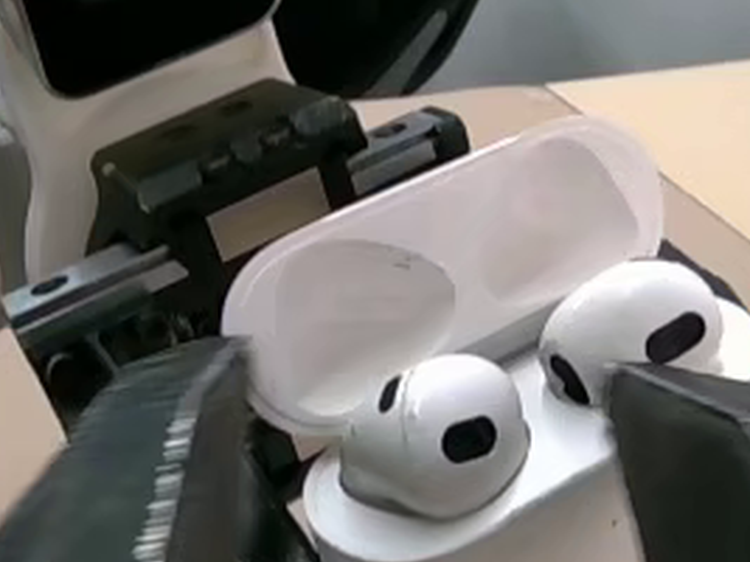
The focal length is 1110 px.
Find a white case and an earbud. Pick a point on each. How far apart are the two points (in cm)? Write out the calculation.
White case: at (456, 259), depth ≈ 12.1 cm
Earbud: at (431, 448), depth ≈ 10.7 cm
Difference in the image plane ≈ 1.9 cm
Depth difference = 12.1 − 10.7 = 1.4 cm
Total distance = √(difference in the image plane² + depth difference²) = √(1.9² + 1.4²) = 2.4 cm
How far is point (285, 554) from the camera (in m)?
0.13
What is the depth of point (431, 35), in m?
1.03
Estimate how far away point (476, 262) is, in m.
0.12
